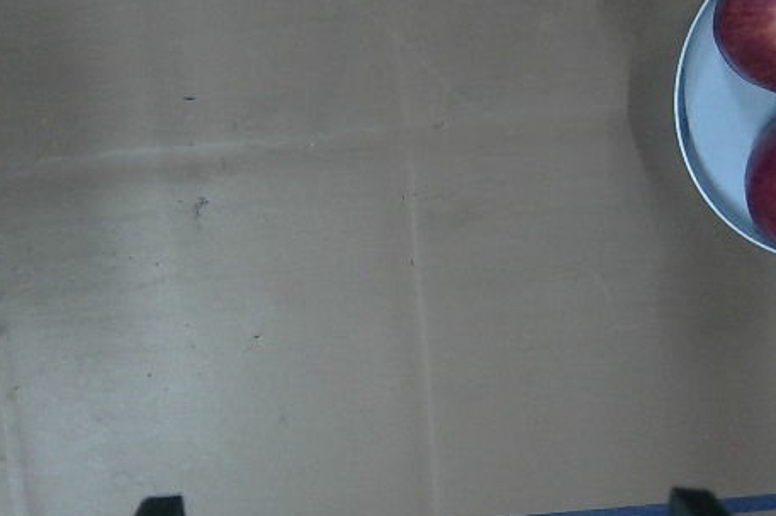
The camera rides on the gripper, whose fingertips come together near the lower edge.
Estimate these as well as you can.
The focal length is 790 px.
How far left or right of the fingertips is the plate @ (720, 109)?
Probably 18.3 cm right.
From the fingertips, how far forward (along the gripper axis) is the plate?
Roughly 28.8 cm.
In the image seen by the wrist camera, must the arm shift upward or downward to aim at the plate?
Up, as the camera sees it.
